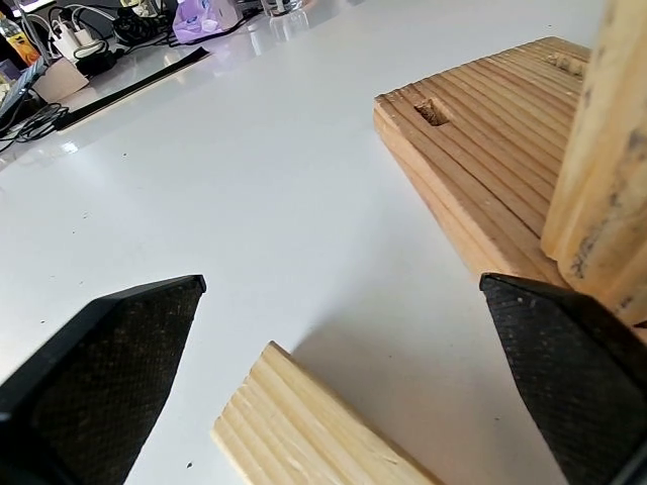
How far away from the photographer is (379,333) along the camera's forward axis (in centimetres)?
13.5

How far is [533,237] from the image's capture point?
0.120 m

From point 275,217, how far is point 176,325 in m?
0.132

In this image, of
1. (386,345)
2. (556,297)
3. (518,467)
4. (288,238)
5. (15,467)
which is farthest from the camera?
(288,238)

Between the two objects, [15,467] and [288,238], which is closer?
[15,467]

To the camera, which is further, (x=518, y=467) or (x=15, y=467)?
(x=518, y=467)

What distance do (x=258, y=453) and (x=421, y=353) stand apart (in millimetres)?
70

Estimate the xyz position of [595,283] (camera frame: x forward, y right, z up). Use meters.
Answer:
(0.096, 0.082, -0.007)

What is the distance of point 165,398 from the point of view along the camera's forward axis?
7.6 cm

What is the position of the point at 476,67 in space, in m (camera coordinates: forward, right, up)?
(0.227, 0.107, 0.145)

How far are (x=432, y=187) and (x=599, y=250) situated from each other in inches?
3.40

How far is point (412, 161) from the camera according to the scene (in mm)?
184

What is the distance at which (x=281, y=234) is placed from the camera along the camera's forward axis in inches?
7.63

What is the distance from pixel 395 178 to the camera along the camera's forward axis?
20.3 cm

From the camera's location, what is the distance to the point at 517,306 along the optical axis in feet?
0.251

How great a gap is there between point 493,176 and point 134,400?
161 millimetres

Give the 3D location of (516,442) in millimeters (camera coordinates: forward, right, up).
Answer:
(100, 60, -59)

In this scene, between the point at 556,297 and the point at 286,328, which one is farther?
the point at 286,328

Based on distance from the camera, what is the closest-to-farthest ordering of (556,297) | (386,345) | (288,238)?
(556,297)
(386,345)
(288,238)

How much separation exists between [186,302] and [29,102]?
827 millimetres

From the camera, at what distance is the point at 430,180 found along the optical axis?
165 mm

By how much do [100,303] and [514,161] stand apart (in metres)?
0.173

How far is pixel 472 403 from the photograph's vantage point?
0.110 metres
